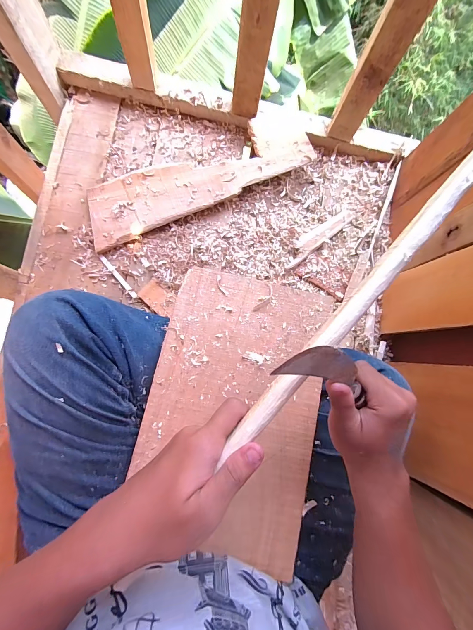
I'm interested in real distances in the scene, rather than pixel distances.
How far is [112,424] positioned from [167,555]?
17.9 cm

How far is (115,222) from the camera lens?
1.834 ft

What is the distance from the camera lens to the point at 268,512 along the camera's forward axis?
0.330 m

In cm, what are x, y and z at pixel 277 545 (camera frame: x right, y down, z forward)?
(4.6, 25.9, 32.8)

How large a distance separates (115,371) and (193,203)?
370 millimetres

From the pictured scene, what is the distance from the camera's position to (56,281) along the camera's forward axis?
0.556 metres

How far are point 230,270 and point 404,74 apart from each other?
2370 millimetres

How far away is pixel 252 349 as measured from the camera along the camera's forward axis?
358mm

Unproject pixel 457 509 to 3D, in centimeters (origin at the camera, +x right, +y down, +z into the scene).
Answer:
(27.2, 24.0, 36.2)

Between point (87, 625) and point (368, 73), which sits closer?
point (87, 625)

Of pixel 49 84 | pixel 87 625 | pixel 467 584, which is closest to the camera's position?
pixel 87 625

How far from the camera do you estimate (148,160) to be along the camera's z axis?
60.1 cm

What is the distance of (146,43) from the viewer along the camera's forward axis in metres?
0.494

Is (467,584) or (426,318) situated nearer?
(467,584)

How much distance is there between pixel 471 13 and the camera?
1787mm

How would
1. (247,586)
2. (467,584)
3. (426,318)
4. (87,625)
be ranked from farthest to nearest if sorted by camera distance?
1. (426,318)
2. (467,584)
3. (247,586)
4. (87,625)

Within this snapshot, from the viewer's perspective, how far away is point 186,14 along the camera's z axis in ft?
3.564

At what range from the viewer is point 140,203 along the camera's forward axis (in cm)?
56.2

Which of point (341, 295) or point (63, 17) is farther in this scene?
point (63, 17)

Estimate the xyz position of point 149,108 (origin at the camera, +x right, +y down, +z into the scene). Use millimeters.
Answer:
(-182, -430, 608)

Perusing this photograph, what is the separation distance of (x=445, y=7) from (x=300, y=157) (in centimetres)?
218.4

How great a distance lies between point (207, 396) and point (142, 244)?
14.21 inches

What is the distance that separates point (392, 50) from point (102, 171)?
533 mm
